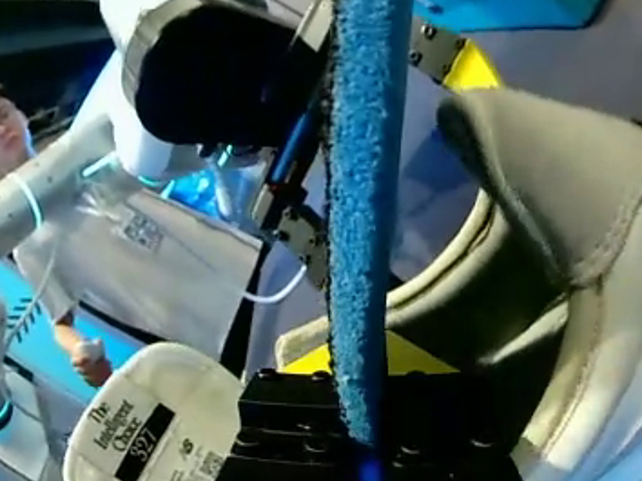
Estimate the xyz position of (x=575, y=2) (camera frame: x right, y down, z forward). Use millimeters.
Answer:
(182, -170, 192)

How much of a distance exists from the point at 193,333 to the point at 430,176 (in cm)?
78.2

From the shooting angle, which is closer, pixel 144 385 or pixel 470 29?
pixel 144 385

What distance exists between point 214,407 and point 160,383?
0.021 metres

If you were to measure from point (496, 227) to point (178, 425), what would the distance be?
126mm

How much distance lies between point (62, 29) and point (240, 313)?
5636 mm

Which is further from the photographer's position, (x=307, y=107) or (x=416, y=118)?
(x=416, y=118)

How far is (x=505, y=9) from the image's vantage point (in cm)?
27.6

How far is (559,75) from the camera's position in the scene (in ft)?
0.714

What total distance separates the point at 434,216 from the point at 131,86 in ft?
0.815

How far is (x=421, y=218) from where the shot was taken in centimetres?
33.1

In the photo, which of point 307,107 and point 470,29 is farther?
point 470,29

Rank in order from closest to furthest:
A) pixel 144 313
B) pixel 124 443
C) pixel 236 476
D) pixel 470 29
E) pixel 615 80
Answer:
pixel 236 476
pixel 124 443
pixel 615 80
pixel 470 29
pixel 144 313

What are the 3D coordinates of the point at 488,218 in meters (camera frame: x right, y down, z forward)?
(0.048, -0.006, 0.102)

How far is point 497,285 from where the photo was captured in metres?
0.109

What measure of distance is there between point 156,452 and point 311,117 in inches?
6.86

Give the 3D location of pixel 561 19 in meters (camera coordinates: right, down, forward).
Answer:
(0.185, -0.170, 0.218)

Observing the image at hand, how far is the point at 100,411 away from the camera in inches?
4.39

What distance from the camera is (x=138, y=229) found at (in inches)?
35.79

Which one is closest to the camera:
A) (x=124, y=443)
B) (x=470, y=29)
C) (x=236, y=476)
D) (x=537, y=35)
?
(x=236, y=476)

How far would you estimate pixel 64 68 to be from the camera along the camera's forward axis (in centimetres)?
458.0

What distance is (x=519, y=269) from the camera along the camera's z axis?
0.346ft

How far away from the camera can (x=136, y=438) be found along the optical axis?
113mm
